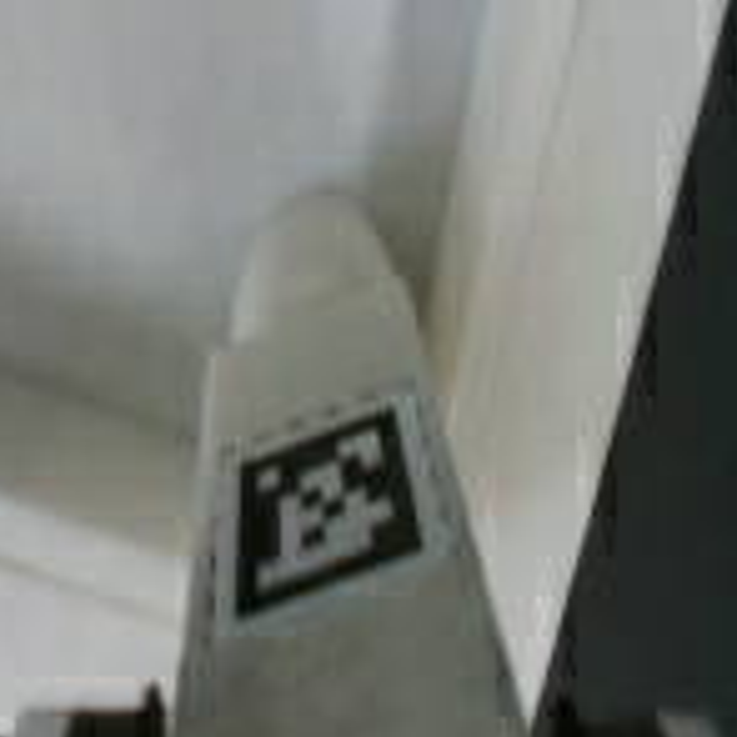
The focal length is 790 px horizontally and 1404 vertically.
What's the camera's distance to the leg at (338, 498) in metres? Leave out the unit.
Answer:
0.090
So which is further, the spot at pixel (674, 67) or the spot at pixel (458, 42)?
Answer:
spot at pixel (458, 42)
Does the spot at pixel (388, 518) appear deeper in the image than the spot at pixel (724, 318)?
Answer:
Nope.
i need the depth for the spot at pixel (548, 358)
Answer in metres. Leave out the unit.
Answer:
0.131
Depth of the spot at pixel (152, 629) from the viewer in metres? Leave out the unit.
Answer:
0.137
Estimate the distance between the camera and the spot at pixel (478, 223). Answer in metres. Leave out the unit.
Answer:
0.128
